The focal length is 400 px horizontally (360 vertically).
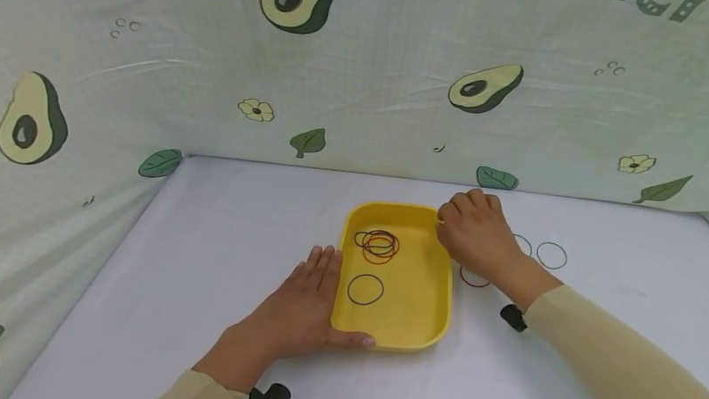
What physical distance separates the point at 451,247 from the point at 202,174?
49.6 centimetres

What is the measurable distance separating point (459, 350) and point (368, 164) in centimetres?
38.1

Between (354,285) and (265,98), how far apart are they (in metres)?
0.349

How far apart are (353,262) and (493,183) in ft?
1.007

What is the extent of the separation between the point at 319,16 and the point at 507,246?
15.65 inches

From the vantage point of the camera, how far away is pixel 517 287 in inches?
17.96

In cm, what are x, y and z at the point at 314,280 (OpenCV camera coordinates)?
(-5.1, 11.8, 54.8)

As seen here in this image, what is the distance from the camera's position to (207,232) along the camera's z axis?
697 millimetres

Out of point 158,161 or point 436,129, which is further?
point 158,161

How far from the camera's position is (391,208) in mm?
678

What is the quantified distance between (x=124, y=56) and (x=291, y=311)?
414 mm

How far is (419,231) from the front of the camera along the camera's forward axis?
26.57 inches

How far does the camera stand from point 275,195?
75.0 centimetres

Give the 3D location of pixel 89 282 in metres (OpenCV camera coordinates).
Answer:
(-0.367, 0.128, 0.631)

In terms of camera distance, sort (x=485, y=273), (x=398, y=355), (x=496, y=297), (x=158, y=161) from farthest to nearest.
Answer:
(x=158, y=161)
(x=496, y=297)
(x=398, y=355)
(x=485, y=273)

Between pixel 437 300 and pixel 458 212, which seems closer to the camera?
pixel 458 212

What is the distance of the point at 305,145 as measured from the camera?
727 millimetres

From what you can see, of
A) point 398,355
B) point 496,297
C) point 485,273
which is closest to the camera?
point 485,273

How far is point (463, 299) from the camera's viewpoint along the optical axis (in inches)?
23.60

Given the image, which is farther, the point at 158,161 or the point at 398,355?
the point at 158,161

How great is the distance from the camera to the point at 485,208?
523mm

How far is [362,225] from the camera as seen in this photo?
2.222 feet

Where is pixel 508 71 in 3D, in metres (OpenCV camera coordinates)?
(0.204, -0.188, 0.505)
